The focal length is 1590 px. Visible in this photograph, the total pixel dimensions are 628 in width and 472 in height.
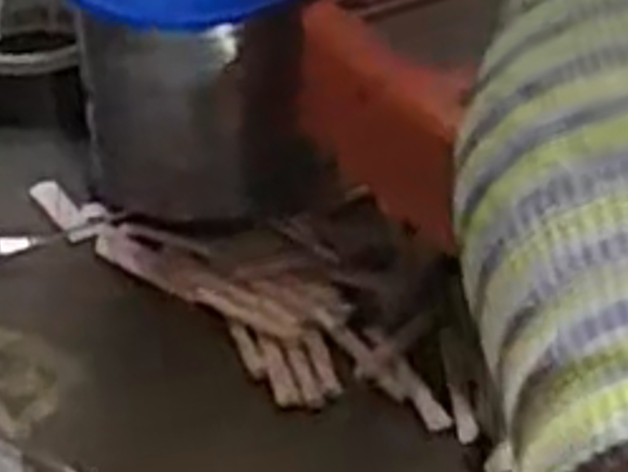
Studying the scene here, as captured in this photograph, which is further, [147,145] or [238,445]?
[147,145]

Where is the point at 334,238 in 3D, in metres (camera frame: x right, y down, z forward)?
(0.005, 0.001, 0.393)

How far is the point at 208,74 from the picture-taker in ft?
1.242

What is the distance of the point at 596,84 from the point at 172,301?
7.32 inches

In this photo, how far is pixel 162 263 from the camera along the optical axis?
0.390 metres

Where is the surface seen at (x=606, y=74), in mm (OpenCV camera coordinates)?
(37, -21, 209)

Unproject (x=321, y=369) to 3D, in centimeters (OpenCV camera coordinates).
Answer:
(0.1, 3.0, 35.8)

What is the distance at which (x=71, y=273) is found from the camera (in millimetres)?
390

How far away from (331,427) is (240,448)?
0.80 inches

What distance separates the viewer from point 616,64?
0.688ft

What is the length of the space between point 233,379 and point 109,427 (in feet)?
0.098

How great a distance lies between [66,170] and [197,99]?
5.6 cm

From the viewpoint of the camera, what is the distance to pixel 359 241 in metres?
0.394

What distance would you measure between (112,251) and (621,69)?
0.209 m

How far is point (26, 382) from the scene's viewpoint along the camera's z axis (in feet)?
1.178

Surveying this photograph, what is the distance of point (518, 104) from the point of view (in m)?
0.217

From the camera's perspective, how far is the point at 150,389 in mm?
360

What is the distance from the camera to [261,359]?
1.185 ft

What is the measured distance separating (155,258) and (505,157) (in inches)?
7.40
